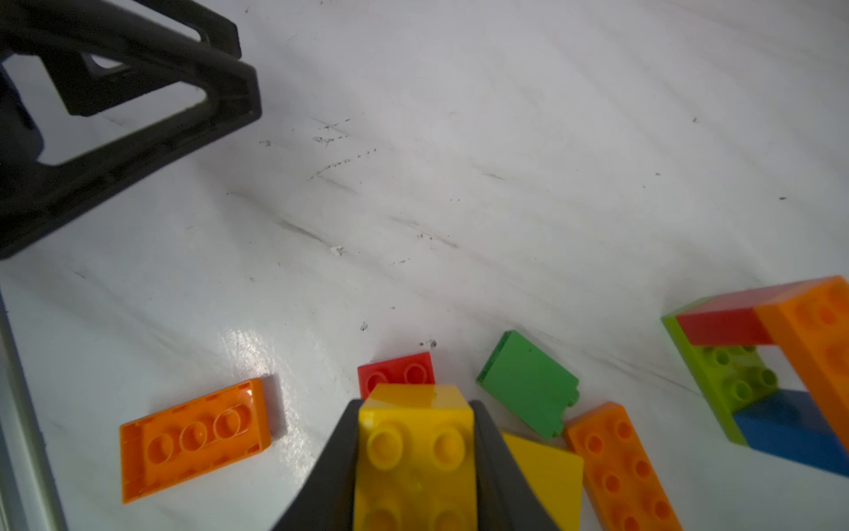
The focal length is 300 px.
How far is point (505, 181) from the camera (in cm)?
19.0
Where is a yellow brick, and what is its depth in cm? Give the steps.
Position in the image: (414, 493)
Edge pixels: (357, 457), (474, 457)
Size in pixels = 474 - 357 = 117 px
True size ~ 2.9 cm
Depth = focal length * true size / size in pixels = 300 * 2.9 / 117 = 7.4 cm
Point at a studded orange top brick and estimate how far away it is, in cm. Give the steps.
Position in the image: (623, 485)
Edge pixels: (587, 493), (650, 463)
Size in pixels = sqrt((650 - 587)**2 + (493 - 463)**2) = 70 px
True size ~ 3.2 cm
Depth = focal length * true size / size in pixels = 300 * 3.2 / 70 = 13.7 cm
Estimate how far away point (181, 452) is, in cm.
14.2
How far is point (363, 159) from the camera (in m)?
0.19
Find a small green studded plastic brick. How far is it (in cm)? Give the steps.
Position in the image: (520, 377)
Edge pixels: (511, 411), (551, 358)
Size in pixels = sqrt((551 - 511)**2 + (411 - 358)**2) = 66 px
True size ~ 3.1 cm
Depth = focal length * true size / size in pixels = 300 * 3.1 / 66 = 14.1 cm
